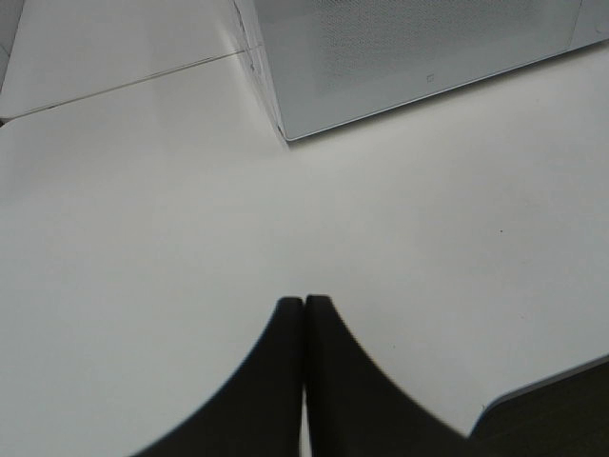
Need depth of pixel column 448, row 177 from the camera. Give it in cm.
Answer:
48.7
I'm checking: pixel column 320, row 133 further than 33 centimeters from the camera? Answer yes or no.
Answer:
yes
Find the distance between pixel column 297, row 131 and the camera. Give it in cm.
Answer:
53.4
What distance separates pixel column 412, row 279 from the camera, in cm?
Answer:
41.6
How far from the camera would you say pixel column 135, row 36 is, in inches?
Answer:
31.8
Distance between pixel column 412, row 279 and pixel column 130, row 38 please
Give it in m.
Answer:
0.656
